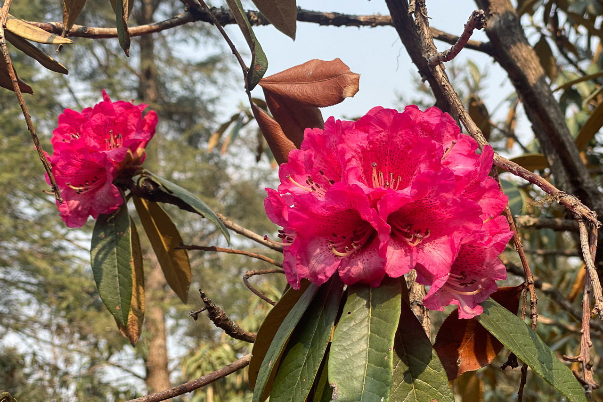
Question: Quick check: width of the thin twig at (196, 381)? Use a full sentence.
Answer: In reality, the thin twig at (196, 381) is 0.006 meters wide.

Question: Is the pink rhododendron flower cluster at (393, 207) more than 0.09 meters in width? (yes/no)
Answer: Yes

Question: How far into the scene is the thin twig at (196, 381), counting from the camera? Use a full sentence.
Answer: The picture puts the thin twig at (196, 381) at a depth of 0.383 meters.

